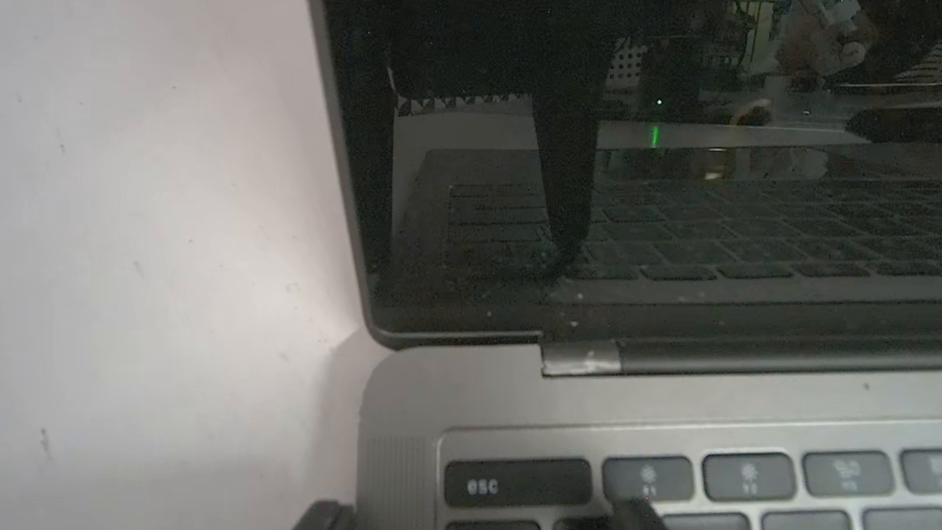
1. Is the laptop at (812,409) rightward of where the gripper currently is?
yes
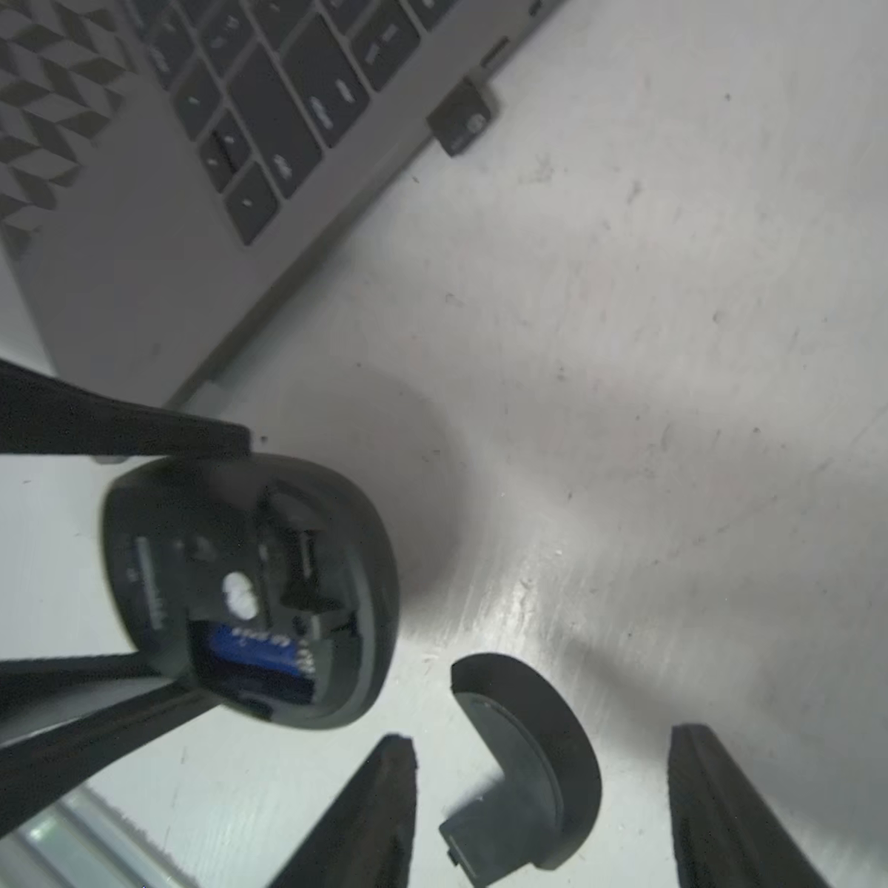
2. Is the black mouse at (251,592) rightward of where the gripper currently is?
no
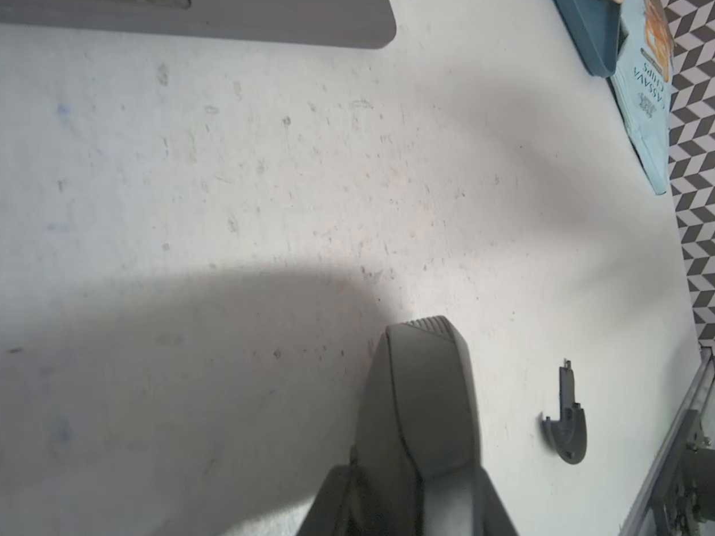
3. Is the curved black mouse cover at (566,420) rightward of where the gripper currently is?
yes
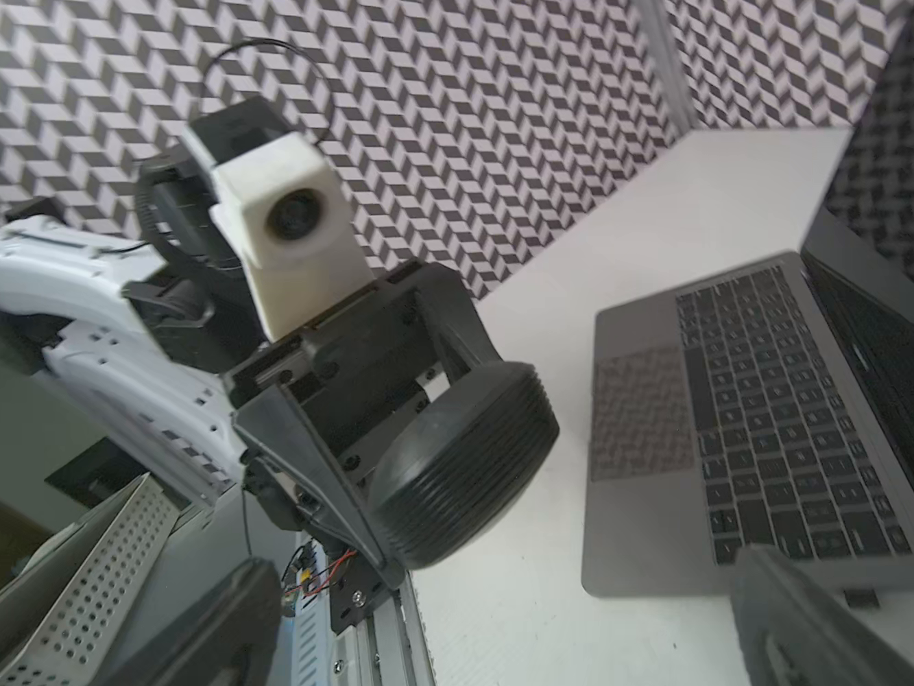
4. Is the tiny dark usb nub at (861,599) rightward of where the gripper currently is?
yes
